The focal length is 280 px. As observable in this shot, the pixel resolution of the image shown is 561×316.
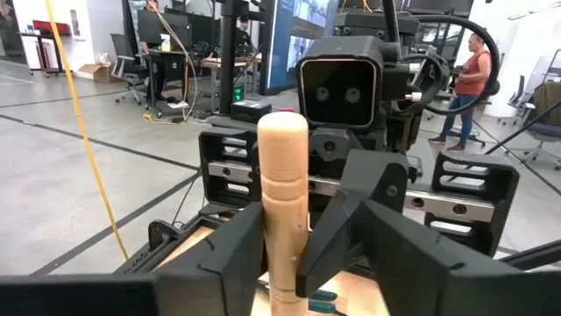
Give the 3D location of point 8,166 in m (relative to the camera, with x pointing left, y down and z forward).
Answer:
(2.385, 0.048, 2.441)

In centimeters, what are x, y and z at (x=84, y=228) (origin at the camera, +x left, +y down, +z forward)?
(129.1, 44.1, 182.9)

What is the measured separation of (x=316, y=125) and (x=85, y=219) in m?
2.25

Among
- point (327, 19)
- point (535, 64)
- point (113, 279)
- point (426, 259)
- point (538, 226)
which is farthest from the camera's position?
point (535, 64)

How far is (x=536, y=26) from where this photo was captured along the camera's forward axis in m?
4.84

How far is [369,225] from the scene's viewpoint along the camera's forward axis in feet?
0.31

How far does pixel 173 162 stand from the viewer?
284.9 centimetres

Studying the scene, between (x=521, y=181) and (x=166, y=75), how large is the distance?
4800 mm

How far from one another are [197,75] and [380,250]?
4.78 m

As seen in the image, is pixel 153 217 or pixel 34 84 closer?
pixel 153 217

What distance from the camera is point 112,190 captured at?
2.28m

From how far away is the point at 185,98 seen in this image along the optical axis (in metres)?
4.39

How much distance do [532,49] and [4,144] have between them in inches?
303.11

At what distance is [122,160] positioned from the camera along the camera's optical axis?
2.79m

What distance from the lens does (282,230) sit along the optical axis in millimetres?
99

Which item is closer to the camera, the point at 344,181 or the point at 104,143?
the point at 344,181

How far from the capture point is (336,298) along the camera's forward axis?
48.3 centimetres

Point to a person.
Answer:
(470,75)
